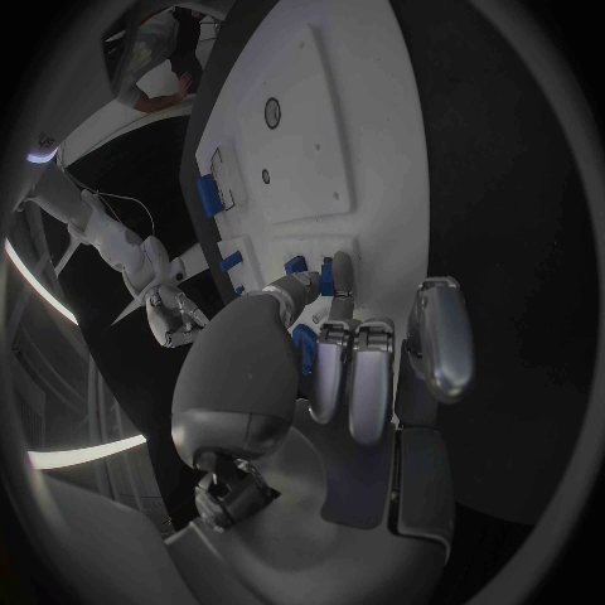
1. what is distance of the board at (315, 114) to the camera
around 8.7 centimetres
2. what is distance of the spot at pixel (386, 298) to the camera
around 12.3 centimetres
3. what is distance of the spot at pixel (243, 178) to the camera
around 18.7 centimetres
4. what is distance of the spot at pixel (427, 158) to the camera
around 6.5 centimetres
5. what is distance of the spot at pixel (412, 281) to the camera
around 10.1 centimetres
6. what is distance of the spot at pixel (255, 207) to the camera
around 19.8 centimetres
7. Estimate the distance that separates the board at (315, 114) and the spot at pixel (427, 158).
around 7.4 centimetres
